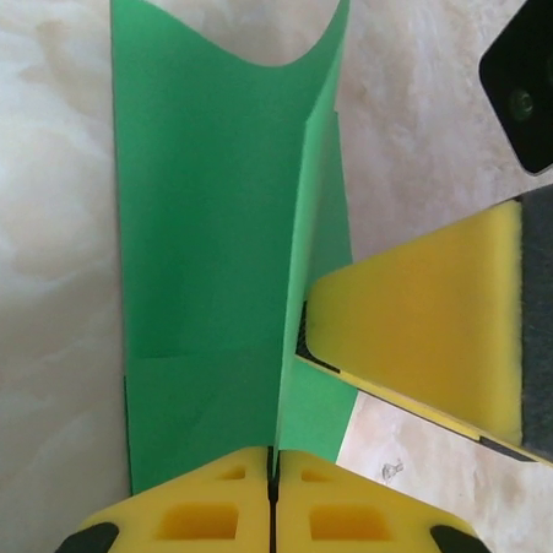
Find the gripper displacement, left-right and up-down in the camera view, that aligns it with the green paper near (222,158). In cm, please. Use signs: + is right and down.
(-1.5, -4.7)
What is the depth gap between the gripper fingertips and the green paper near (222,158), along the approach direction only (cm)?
7.4
